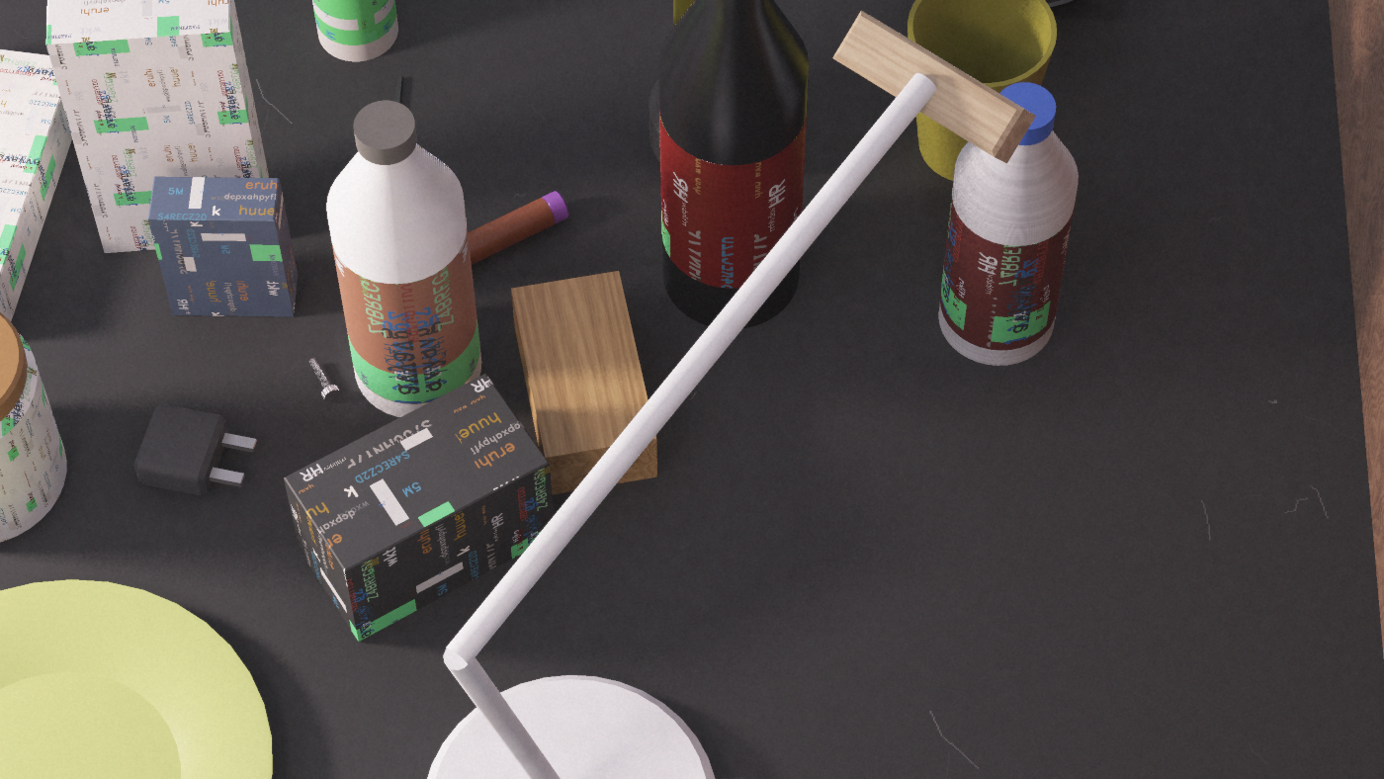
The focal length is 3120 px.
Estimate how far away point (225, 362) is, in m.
1.703
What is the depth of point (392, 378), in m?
1.651
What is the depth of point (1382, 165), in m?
1.653
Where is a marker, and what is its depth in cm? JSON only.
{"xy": [516, 225], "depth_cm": 173.3}
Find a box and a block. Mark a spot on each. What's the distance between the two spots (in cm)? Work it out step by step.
Box: at (421, 505), depth ≈ 156.6 cm
Block: at (580, 374), depth ≈ 165.2 cm
Difference in the image plane ≈ 10.2 cm
Depth difference = 165.2 - 156.6 = 8.6 cm
Straight-line distance = √(difference in the image plane² + depth difference²) = √(10.2² + 8.6²) = 13.3 cm
